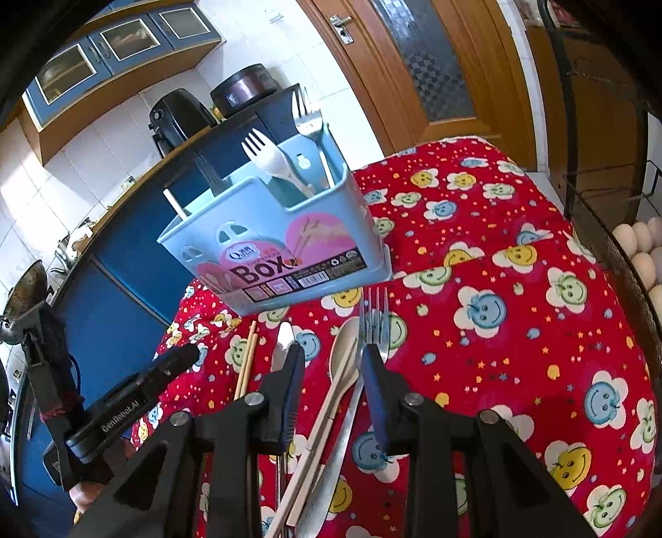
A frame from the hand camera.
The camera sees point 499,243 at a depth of 18 cm.
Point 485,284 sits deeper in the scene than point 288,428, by 8 cm.
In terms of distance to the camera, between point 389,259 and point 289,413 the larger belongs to point 389,259.
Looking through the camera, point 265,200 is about 16 cm away.
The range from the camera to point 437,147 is 32 cm.
